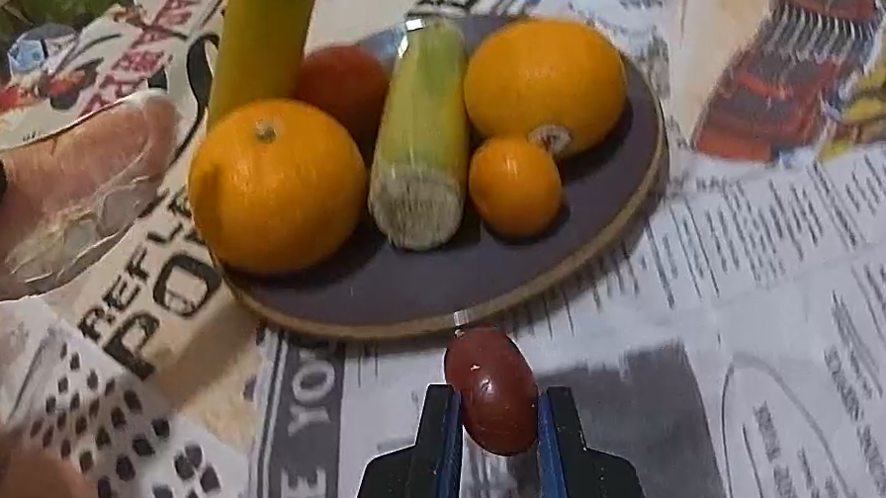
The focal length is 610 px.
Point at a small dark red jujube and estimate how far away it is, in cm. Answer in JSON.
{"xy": [495, 396], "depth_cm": 11.6}
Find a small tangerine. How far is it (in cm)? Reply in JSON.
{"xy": [515, 184], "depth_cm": 20.3}
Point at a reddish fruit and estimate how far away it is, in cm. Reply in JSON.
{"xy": [342, 85], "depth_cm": 24.9}
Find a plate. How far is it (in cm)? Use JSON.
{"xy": [609, 208], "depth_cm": 20.5}
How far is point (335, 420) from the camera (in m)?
0.186
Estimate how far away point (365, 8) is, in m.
0.371
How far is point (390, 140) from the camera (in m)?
0.215
